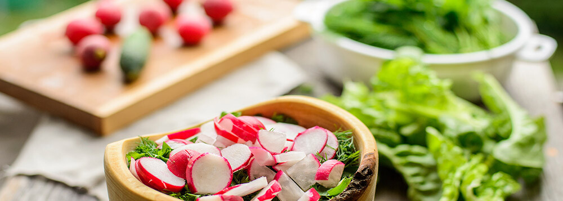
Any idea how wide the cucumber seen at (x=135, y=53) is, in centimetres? ~2.4 cm
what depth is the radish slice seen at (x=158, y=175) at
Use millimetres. ~409 mm
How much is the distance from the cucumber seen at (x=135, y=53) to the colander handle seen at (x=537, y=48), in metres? ~0.358 m
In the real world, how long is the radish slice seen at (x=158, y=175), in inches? ~1.2 in
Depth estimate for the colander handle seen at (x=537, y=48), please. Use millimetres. ~622 mm
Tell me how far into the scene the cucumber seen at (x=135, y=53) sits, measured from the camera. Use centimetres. ~62.4 cm
